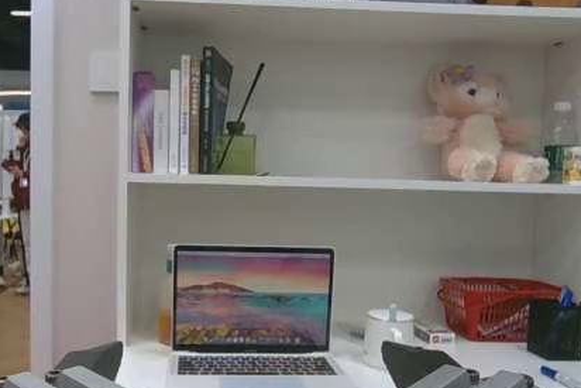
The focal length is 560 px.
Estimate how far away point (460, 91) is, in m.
1.233
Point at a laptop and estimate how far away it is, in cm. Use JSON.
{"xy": [251, 320], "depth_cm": 104.2}
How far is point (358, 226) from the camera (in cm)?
133.7
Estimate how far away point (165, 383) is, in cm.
88.5
